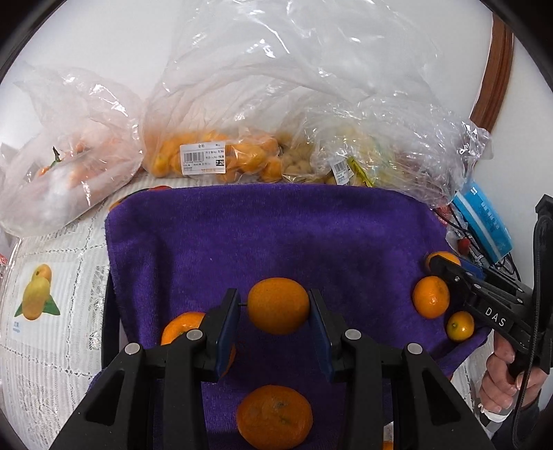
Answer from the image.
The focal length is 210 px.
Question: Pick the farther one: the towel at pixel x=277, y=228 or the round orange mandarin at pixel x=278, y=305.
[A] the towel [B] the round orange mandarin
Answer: A

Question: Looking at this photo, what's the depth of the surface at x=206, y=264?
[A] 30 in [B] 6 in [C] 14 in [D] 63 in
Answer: B

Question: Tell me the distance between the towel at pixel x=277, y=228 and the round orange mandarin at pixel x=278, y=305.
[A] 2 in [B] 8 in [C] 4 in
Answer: C

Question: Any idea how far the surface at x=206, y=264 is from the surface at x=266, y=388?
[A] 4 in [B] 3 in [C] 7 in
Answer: A

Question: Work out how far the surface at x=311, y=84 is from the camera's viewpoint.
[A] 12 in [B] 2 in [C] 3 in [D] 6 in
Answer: D

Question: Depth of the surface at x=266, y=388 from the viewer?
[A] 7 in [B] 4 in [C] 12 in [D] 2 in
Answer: B

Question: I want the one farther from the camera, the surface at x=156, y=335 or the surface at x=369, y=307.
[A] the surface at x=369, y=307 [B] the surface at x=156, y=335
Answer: A

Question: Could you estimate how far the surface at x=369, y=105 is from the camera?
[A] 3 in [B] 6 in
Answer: B

